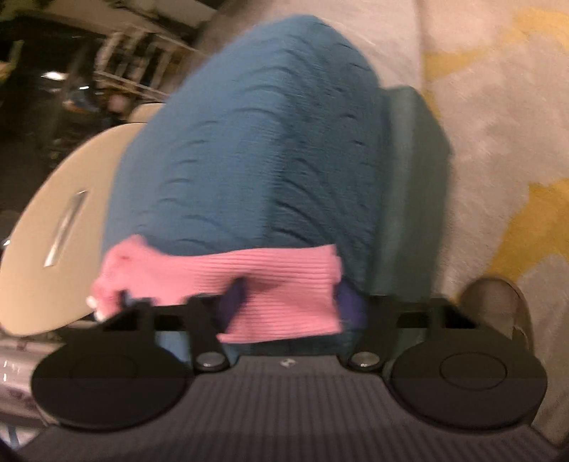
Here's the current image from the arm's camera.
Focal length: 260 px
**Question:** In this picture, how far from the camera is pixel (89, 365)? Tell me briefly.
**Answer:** The camera is 4.6 centimetres from pixel (89, 365).

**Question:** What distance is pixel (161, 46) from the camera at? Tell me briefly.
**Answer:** Maybe 214.3 centimetres.

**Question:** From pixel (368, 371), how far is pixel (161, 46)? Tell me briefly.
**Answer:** That's roughly 333.0 centimetres.

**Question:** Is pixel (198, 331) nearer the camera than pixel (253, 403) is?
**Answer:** no

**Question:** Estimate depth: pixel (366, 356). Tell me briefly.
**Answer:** Looks like 6.1 centimetres.

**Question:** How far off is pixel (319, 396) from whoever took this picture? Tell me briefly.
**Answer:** Around 4.8 centimetres.

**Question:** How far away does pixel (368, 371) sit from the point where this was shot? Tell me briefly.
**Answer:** Looks like 5.6 centimetres.

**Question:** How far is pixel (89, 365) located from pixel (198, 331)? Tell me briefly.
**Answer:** My estimate is 3.5 centimetres.

